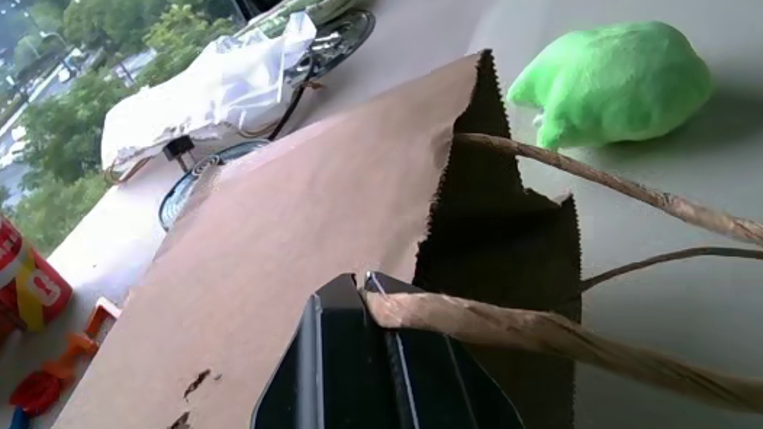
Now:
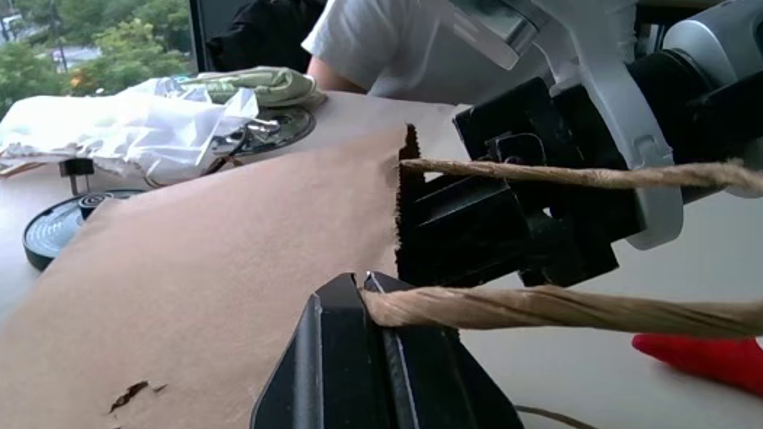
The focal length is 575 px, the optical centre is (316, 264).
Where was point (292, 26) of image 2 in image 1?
out of view
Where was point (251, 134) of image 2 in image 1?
[318, 54]
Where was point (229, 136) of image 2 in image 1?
[299, 65]
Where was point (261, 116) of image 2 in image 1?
[321, 34]
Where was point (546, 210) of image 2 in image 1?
moved
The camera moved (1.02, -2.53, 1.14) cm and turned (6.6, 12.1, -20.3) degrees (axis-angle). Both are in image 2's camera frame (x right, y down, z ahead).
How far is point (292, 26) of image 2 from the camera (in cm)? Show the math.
Match in image 1: out of view, so can't triangulate
Depth by eye: about 90.4 cm
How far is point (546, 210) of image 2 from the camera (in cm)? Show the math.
Match in image 1: it moved, so can't triangulate
Depth by eye: about 15.4 cm
